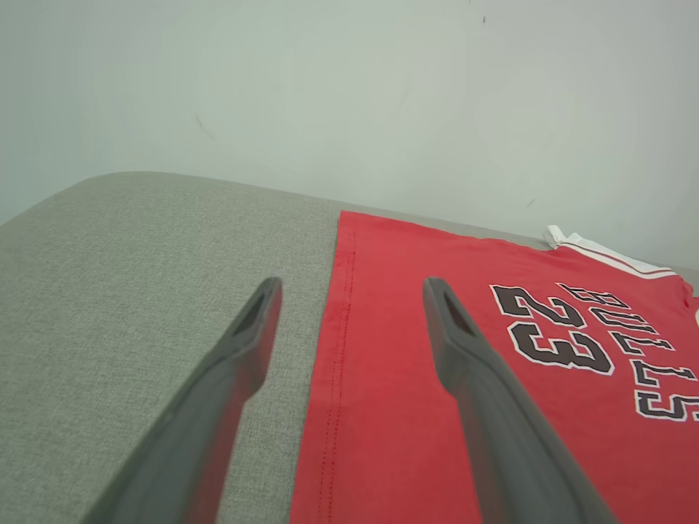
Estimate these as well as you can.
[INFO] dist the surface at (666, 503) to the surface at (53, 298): 15.3 inches
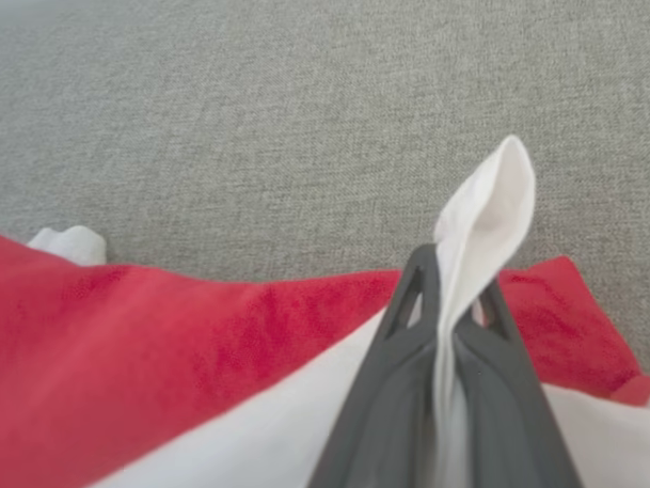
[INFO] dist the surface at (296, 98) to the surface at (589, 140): 3.8 inches
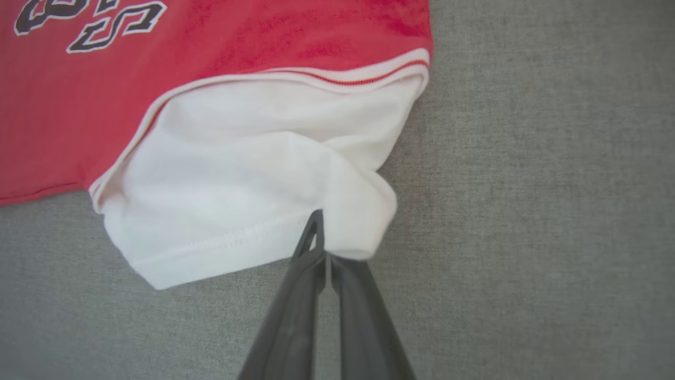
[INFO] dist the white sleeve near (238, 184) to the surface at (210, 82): 1.7 inches
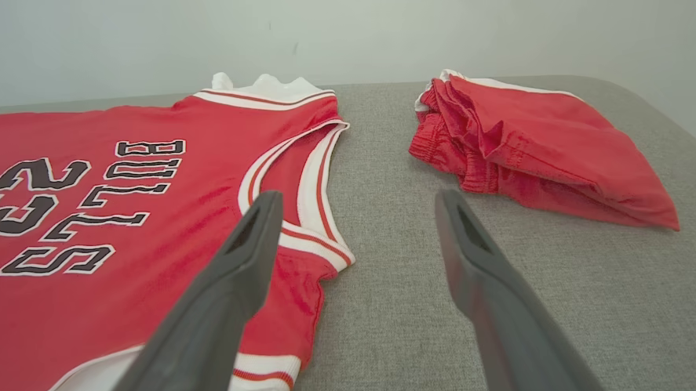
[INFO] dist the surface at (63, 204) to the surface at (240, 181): 5.0 inches
